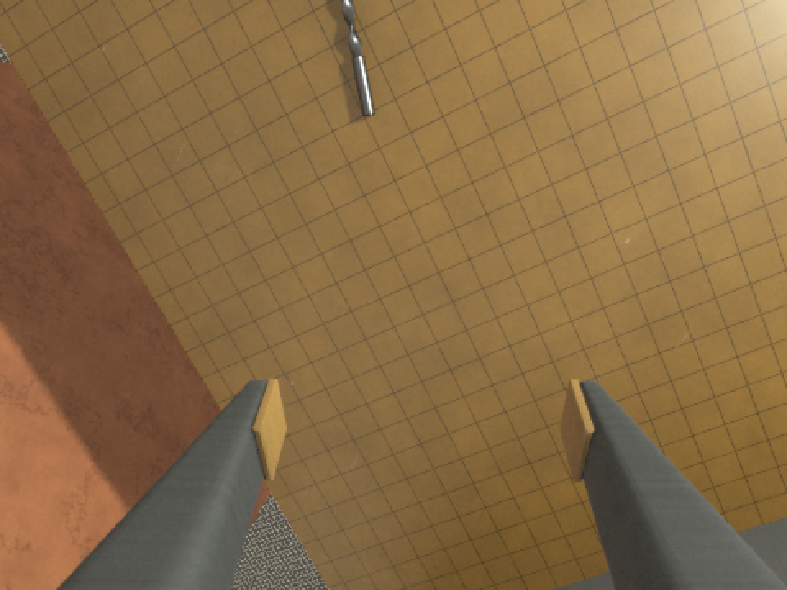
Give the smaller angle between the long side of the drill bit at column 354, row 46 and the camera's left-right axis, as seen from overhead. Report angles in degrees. 79
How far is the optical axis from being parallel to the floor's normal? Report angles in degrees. 18
